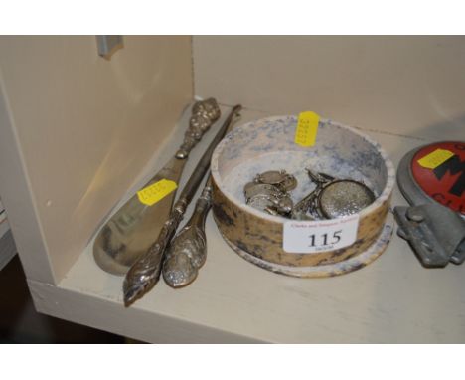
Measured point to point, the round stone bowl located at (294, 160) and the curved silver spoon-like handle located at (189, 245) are 4.7 in apart.
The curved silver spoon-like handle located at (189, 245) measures 0.9 in across.
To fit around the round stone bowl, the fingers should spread 4.7 in.
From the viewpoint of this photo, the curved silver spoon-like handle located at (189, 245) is 21.1 in away.
